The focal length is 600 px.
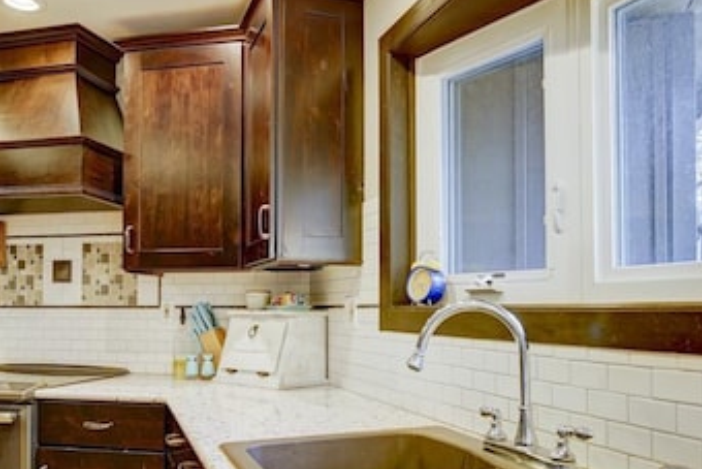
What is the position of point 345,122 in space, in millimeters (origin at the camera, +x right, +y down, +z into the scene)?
(-17, -388, 2200)

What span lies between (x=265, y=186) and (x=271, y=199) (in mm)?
84

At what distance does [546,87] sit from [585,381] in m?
0.72

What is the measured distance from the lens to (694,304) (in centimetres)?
95

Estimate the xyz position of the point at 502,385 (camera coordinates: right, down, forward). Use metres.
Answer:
(0.36, 0.36, 1.38)

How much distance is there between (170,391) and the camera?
7.27ft

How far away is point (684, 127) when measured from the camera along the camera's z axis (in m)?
1.20

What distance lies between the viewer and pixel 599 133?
1.32 metres

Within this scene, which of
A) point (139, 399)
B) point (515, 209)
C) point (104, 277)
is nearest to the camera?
point (515, 209)

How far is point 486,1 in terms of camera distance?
162 cm

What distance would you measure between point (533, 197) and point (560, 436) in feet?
2.33

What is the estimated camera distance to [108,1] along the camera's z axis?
257 centimetres

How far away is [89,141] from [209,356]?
1031 mm

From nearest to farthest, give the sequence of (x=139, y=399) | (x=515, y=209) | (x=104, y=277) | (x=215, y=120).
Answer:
(x=515, y=209) < (x=139, y=399) < (x=215, y=120) < (x=104, y=277)

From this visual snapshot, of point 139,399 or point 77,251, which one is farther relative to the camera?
point 77,251

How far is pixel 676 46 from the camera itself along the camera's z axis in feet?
4.10

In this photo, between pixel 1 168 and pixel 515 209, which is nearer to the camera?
pixel 515 209

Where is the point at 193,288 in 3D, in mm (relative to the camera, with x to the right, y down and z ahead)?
(-773, 275, 2928)

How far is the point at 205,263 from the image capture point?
245 centimetres

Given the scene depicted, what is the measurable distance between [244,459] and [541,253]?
0.89 metres

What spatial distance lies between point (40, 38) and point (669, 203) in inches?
102

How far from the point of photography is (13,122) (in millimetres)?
2576

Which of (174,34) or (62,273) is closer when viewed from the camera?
(174,34)
